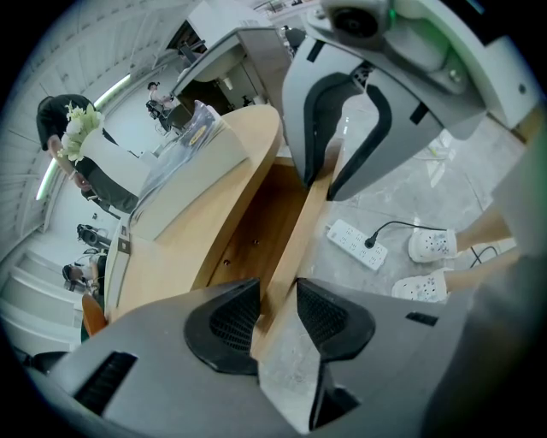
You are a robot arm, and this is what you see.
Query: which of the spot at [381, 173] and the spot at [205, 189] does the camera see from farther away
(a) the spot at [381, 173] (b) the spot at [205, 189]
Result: (b)
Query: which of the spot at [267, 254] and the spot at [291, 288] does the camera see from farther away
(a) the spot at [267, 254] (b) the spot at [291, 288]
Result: (a)
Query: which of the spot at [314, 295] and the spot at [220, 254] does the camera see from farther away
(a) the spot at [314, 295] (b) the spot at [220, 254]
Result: (b)
